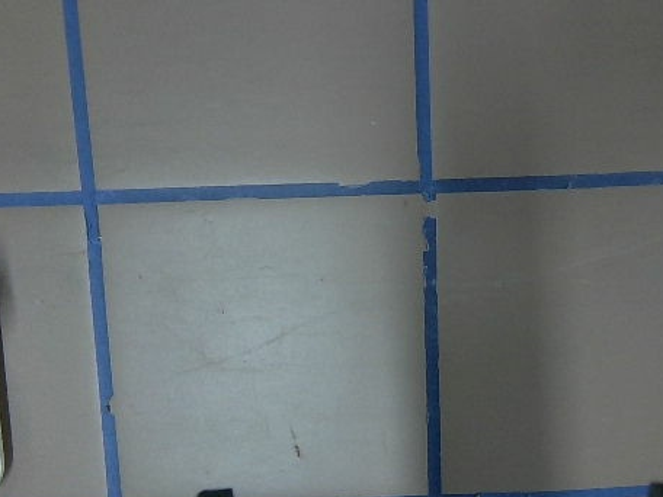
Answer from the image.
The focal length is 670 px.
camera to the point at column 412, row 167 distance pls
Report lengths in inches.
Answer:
18.8 in, roughly.
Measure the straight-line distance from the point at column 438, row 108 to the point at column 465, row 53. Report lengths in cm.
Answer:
I'd say 4.2 cm.
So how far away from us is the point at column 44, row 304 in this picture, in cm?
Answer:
Looks like 50.3 cm.
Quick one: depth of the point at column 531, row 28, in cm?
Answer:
About 46.1 cm from the camera.
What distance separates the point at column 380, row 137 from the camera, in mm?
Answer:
Maybe 476 mm.
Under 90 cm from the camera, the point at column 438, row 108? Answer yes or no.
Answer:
yes
